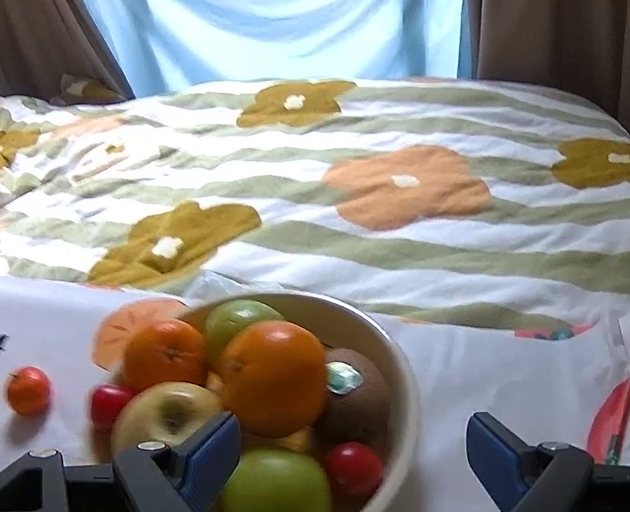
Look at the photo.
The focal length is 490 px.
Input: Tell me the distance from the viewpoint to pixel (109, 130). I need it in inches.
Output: roughly 48.0 in
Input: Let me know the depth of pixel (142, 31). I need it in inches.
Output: roughly 62.8 in
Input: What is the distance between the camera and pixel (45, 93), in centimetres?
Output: roughly 169.5 cm
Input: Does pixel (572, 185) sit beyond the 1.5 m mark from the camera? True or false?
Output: false
